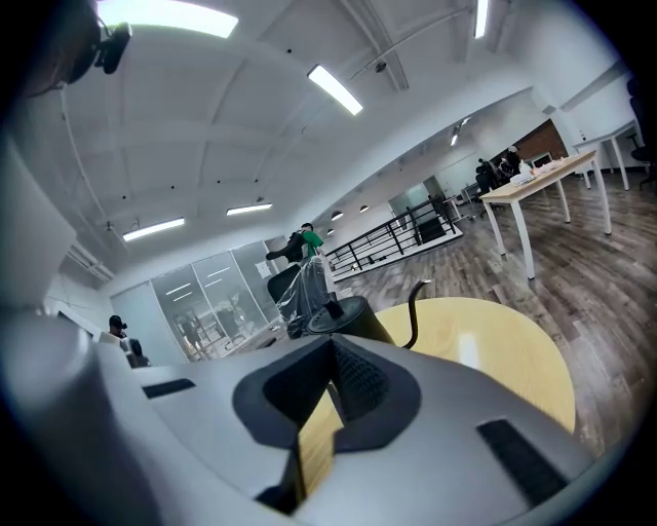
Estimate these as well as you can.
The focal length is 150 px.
Looking at this photo, what's the depth of the spot at (x=276, y=326) in m? Just the number.
3.56

How much distance separates the camera from the kettle in m? Just the number.
0.21

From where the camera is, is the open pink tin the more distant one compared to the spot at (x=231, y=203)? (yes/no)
not found

please estimate depth for the spot at (x=231, y=213)
Measure in m. Just the number.
3.15

